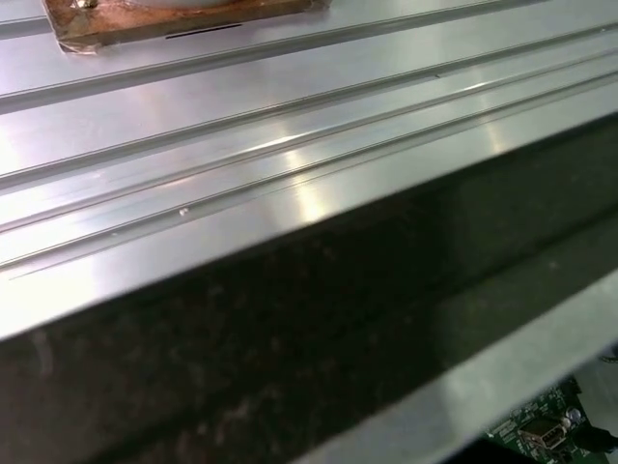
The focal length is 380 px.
Find the distance between pixel [132, 393] and the camera.
=> Estimated at 147 mm.
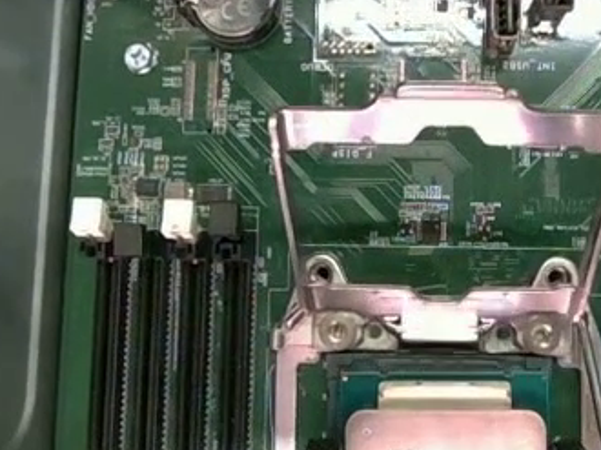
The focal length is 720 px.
Find the distance between pixel [232, 372] and the camera.
=> Estimated at 175 mm.
